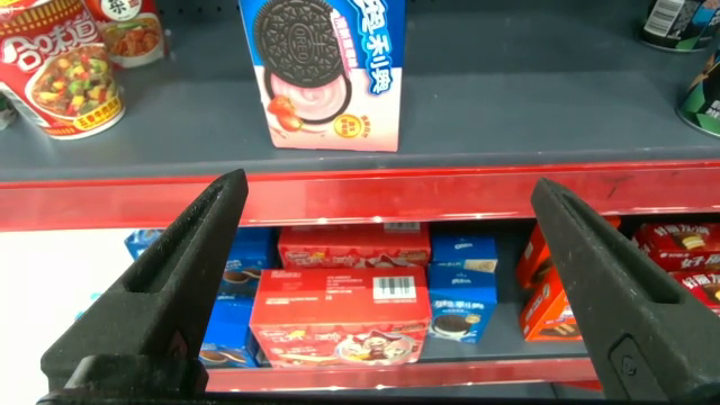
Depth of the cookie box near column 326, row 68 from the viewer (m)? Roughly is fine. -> The camera is 0.21 metres from the cookie box near column 326, row 68.
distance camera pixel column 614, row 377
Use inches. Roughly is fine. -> That's 3 inches.
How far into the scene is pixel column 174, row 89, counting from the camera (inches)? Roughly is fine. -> 13 inches.
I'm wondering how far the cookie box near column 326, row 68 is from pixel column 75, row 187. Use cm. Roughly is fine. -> 19 centimetres
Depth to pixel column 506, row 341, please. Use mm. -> Pixel column 506, row 341 sits about 577 millimetres away.
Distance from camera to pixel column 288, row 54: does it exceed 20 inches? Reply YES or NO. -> NO
